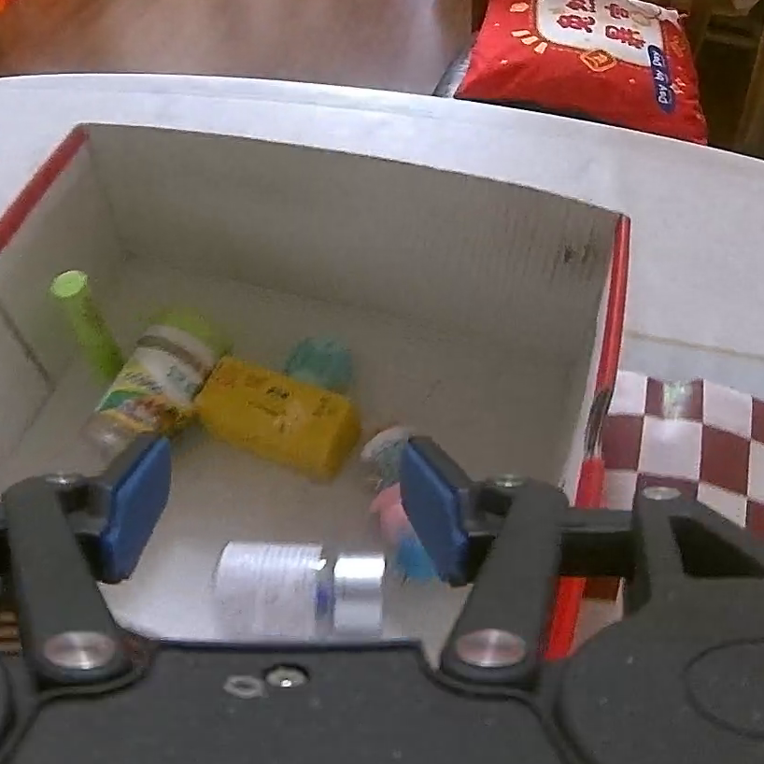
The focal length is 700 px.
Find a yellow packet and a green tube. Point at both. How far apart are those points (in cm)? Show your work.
Yellow packet: pixel (280, 417), depth ≈ 31.4 cm
Green tube: pixel (86, 309), depth ≈ 32.2 cm
Offset in the image plane ≈ 10.4 cm
Depth offset = 32.2 - 31.4 = 0.8 cm
Distance = sqrt(offset in the image plane^2 + depth offset^2) = sqrt(10.4^2 + 0.8^2) = 10.4 cm
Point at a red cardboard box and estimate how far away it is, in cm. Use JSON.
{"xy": [616, 304], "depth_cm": 24.0}
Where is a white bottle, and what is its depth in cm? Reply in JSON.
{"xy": [299, 589], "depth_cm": 25.4}
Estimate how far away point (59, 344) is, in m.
0.37
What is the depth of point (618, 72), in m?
0.83
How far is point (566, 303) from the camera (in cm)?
31.6
